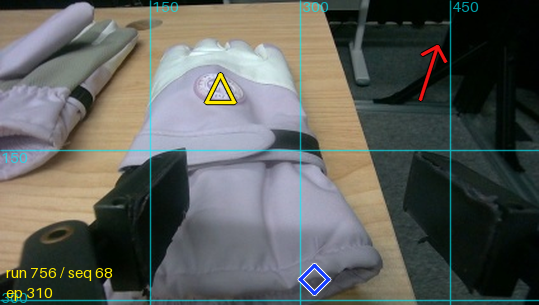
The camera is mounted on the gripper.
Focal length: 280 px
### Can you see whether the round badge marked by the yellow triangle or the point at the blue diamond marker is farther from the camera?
The round badge marked by the yellow triangle.

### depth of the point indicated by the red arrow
1699 millimeters.

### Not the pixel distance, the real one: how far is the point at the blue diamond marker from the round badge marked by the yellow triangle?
111 millimeters.

